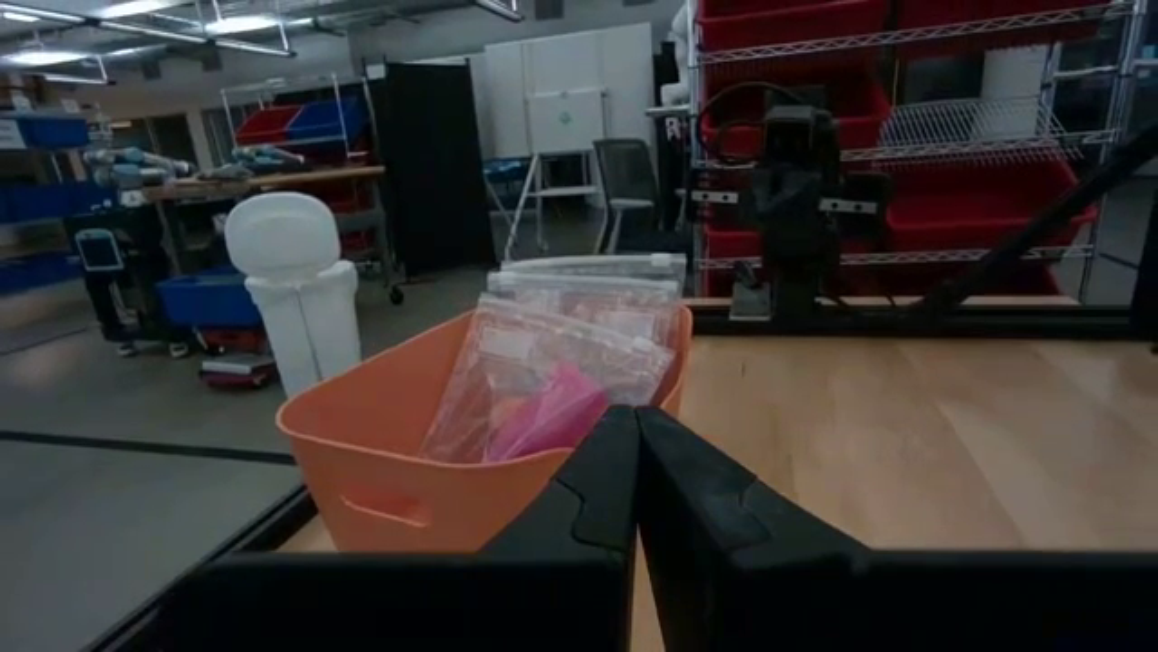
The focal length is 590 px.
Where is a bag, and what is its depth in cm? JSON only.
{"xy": [625, 305], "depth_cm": 46.9}
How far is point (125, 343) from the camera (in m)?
3.70
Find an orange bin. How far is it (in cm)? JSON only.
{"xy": [404, 504], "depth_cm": 28.2}
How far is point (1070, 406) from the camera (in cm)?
50.2
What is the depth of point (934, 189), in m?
1.96
